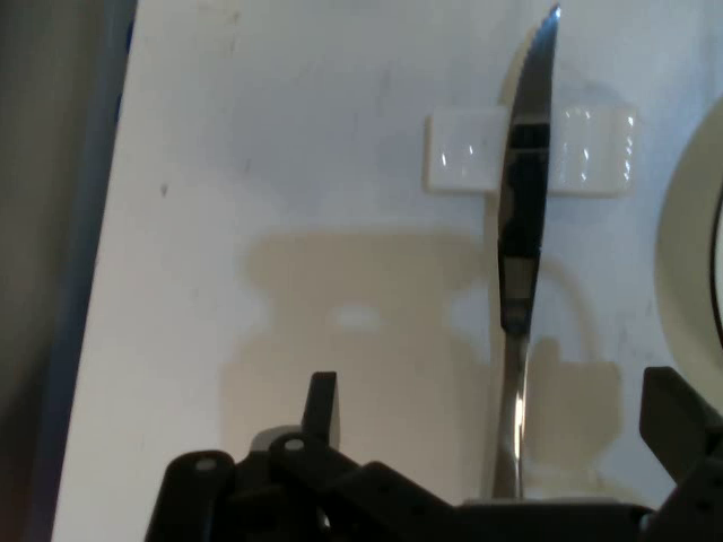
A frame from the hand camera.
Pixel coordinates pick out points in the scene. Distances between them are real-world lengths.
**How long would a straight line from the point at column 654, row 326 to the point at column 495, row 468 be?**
They're about 8.5 centimeters apart.

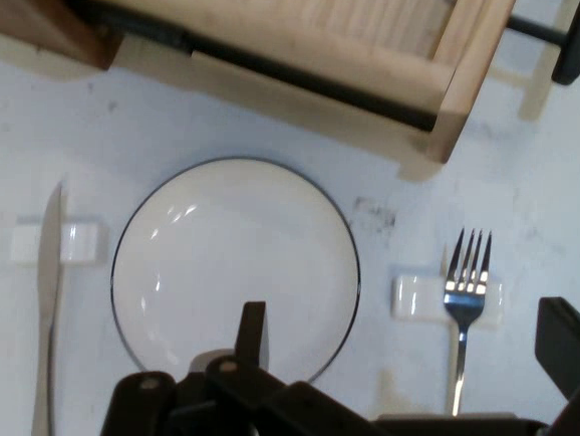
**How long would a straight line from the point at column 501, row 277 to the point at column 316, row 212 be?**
They're about 14.0 centimeters apart.

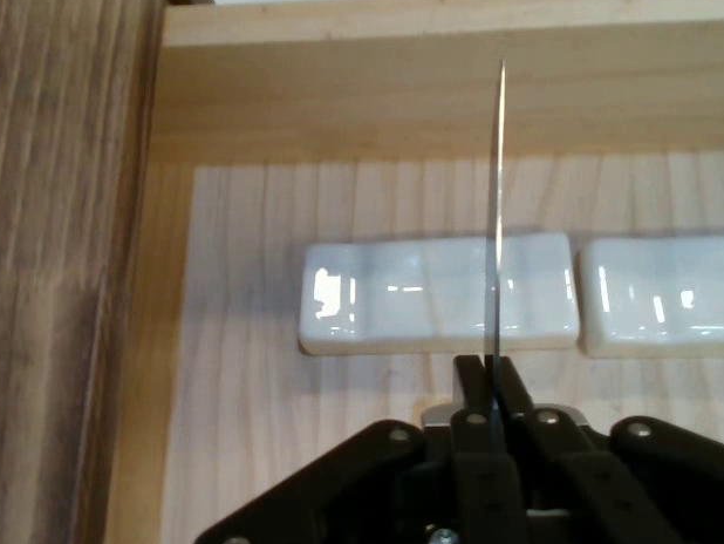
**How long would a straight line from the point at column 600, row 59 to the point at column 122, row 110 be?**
They're about 16.0 centimeters apart.

